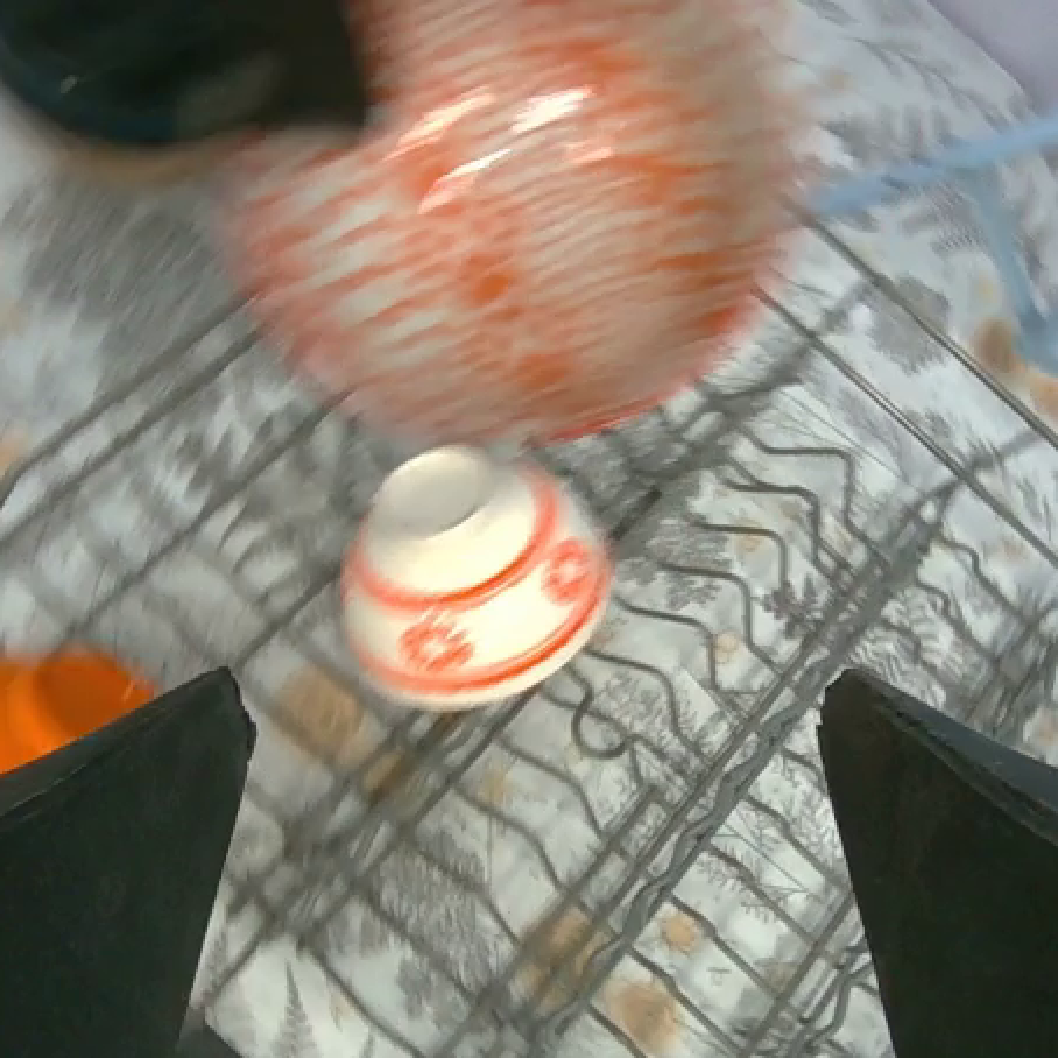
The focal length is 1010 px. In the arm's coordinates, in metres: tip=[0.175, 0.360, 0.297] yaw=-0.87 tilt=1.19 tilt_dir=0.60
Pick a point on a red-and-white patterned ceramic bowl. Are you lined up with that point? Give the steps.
Red-and-white patterned ceramic bowl: pixel (502, 257)
Where the gripper would land, going straight down: (369, 820)
Gap right in the image: about 0.009 m
Gap up in the image: about 0.124 m
Image right, in the arm's axes = (cos(yaw), sin(yaw)) = (cos(-0.87), sin(-0.87)) = (0.645, -0.764)
Image up, in the arm's axes = (-sin(yaw), cos(yaw)) = (0.764, 0.645)
Move = gap right * image right + gap up * image up = 0.009 * (0.645, -0.764) + 0.124 * (0.764, 0.645) = (0.101, 0.073) m
New position = tip + move = (0.175, 0.360) + (0.101, 0.073) = (0.276, 0.433) m
Length of the move = sqrt(0.101^2 + 0.073^2) = 0.125 m
Lined up (within 0.02 m)? 0.125 >= 0.02, so no
